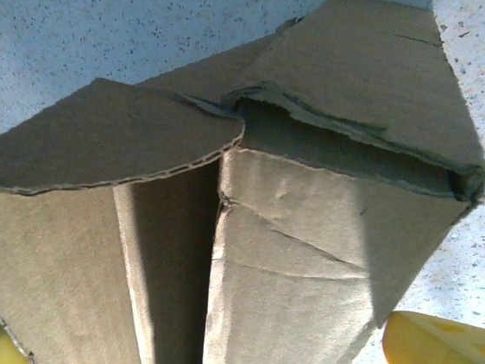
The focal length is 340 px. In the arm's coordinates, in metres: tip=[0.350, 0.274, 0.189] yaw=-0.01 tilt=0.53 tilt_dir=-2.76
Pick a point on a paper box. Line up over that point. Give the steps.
Paper box: pixel (278, 254)
Going straight down, the gripper lands at: (344, 111)
Offset right in the image ≈ 0.011 m, after correcting for the viewing angle (in raw pixels, the point is left of the landing spot)
Offset up in the image ≈ 0.023 m, after correcting for the viewing angle (in raw pixels, the point is below the landing spot)
Image right, in the arm's axes = (cos(yaw), sin(yaw)) = (cos(-0.01), sin(-0.01)) = (1.000, -0.010)
Image up, in the arm's axes = (-sin(yaw), cos(yaw)) = (0.010, 1.000)
Move = offset right × image right + offset up × image up = 0.011 × (1.000, -0.010) + 0.023 × (0.010, 1.000) = (0.011, 0.023) m
Goal = tip + move = (0.350, 0.274) + (0.011, 0.023) = (0.361, 0.297) m
Length of the move = √(0.011² + 0.023²) = 0.025 m
Already lined up (within 0.02 m)? 0.025 ≥ 0.02, so no
